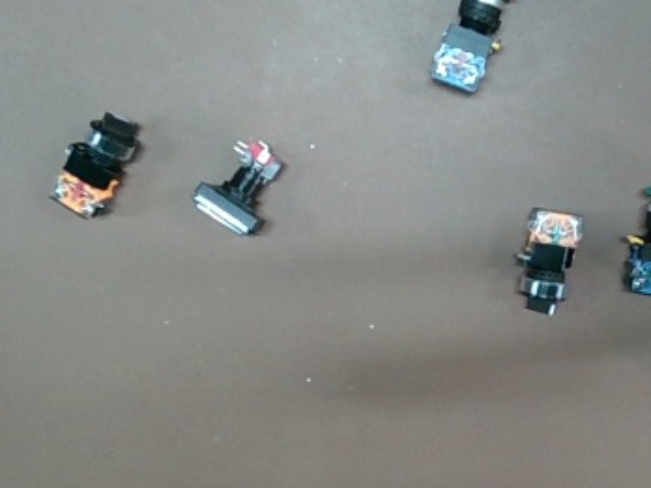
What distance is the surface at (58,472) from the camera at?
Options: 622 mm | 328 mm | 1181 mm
622 mm
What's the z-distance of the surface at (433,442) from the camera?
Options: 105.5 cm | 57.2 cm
57.2 cm
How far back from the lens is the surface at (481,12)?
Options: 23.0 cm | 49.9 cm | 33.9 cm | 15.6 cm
49.9 cm
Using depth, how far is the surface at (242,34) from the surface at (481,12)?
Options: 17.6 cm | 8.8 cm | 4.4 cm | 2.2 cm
17.6 cm
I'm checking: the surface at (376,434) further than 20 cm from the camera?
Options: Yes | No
Yes
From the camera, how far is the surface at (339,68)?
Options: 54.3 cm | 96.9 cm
54.3 cm
